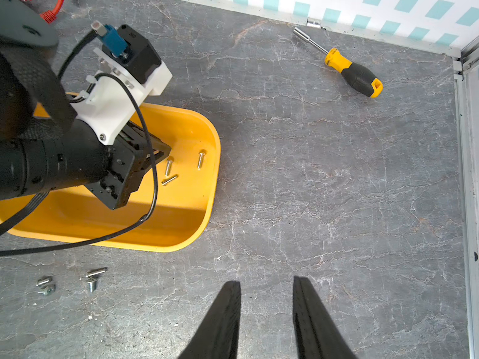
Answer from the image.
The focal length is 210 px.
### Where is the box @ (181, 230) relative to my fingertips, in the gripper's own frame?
0.127 m to the left / 0.109 m down / 0.175 m forward

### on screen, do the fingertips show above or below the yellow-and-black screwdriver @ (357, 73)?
below

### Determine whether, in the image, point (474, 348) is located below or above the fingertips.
below

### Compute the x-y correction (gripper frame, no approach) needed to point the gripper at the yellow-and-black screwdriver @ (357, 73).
0.149 m to the right / 0.081 m up

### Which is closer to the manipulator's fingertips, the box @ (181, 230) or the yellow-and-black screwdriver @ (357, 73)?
box

